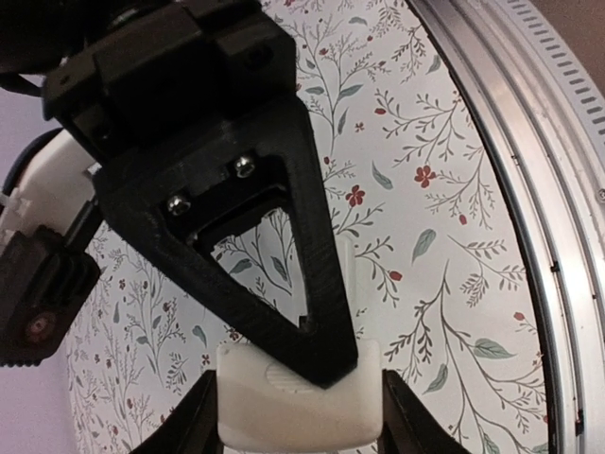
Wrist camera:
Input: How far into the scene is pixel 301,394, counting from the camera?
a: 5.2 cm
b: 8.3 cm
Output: b
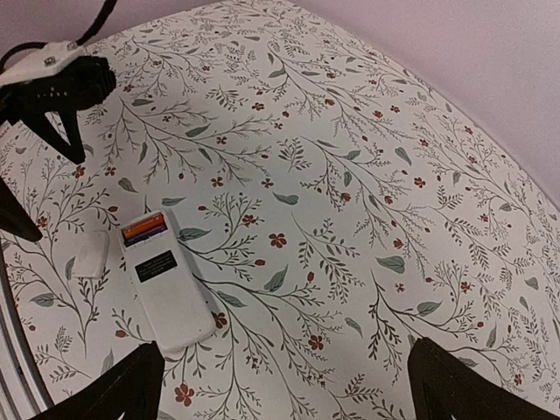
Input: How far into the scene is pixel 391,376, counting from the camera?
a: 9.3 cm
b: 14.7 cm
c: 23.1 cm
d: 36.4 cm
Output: c
